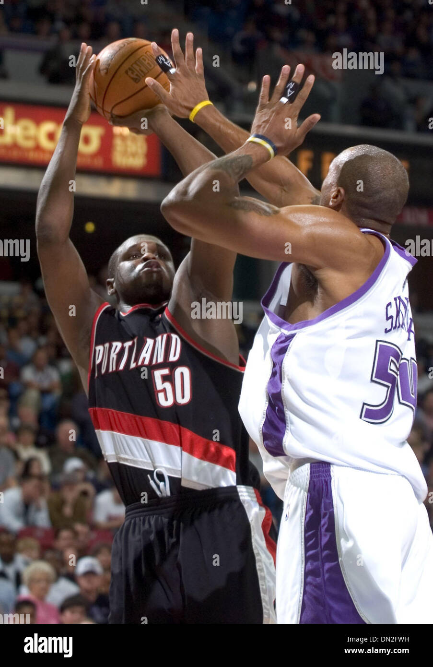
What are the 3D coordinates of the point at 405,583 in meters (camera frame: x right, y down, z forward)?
(0.54, 0.71, 2.44)

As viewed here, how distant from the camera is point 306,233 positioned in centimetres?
248

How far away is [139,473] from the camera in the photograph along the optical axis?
10.1 ft

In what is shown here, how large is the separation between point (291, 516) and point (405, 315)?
71 centimetres

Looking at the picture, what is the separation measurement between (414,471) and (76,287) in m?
1.53

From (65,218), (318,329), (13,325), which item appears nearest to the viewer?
(318,329)

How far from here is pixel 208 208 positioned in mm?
2508

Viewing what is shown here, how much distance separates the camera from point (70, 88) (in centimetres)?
938

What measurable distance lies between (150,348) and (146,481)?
49 centimetres

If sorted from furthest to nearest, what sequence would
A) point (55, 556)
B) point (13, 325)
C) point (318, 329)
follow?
point (13, 325) > point (55, 556) > point (318, 329)

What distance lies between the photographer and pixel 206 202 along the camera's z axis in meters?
2.51

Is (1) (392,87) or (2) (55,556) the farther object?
(1) (392,87)

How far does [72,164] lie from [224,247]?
2.81 feet

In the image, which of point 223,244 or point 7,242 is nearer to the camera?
point 223,244

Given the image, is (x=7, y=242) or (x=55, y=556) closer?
(x=55, y=556)

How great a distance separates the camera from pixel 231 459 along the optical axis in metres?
3.07

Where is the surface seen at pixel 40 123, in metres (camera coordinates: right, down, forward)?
(-1.84, -2.20, 8.98)

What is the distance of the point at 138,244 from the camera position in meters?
3.47

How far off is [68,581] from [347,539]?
4362mm

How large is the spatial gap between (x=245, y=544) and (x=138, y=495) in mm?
425

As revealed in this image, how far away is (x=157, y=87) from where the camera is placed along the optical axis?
3.11 metres

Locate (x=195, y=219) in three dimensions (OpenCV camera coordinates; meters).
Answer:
(-0.06, -0.33, 2.52)

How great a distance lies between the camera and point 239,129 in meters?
3.27
